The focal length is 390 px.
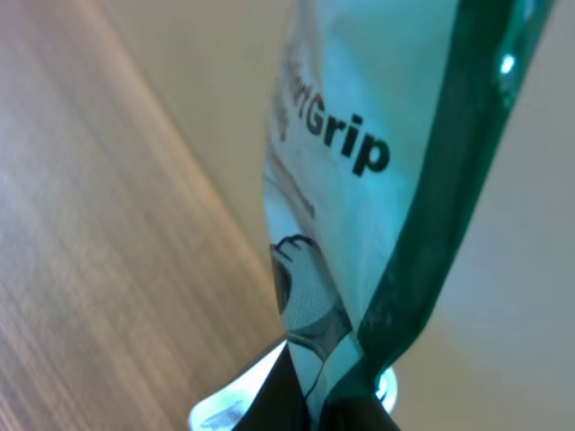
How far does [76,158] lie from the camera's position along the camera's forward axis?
0.335m

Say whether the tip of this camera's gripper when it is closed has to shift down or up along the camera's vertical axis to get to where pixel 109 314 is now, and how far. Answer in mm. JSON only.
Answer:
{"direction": "down", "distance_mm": 35}

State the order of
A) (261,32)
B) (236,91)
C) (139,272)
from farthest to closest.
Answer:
1. (236,91)
2. (261,32)
3. (139,272)

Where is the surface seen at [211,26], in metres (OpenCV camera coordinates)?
(-0.072, -0.180, 0.375)

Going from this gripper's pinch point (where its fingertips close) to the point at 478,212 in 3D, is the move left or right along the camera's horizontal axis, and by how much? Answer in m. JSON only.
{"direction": "right", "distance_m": 0.140}

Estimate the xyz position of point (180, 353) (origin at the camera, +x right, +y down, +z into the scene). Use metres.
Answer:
(-0.081, 0.105, 0.301)

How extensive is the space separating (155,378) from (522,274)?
28.0 cm

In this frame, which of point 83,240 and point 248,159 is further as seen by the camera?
point 248,159

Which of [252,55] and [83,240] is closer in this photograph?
[83,240]

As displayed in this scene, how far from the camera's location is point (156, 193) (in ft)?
1.223

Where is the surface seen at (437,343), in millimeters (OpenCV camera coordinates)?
(132, 112, 330)

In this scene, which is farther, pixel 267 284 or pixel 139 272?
pixel 267 284

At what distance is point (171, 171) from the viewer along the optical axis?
0.403m

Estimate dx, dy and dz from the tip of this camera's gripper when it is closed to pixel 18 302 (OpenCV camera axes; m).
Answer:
(-0.171, 0.019, 0.155)

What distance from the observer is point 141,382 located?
0.271m

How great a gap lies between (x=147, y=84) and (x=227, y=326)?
27.3cm

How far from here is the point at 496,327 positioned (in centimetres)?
30.1

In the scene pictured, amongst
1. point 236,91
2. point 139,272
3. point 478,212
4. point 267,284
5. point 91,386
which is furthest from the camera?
point 267,284

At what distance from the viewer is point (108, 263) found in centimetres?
30.2

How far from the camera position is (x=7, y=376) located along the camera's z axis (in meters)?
0.227

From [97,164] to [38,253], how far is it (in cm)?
10.1

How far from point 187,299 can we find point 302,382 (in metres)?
0.276

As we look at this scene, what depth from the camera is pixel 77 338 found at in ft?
0.853

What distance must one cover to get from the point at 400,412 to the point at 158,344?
9.33 inches

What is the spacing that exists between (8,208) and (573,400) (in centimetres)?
43.6

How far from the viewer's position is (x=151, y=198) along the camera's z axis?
1.200 feet

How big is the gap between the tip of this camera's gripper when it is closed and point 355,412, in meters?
0.036
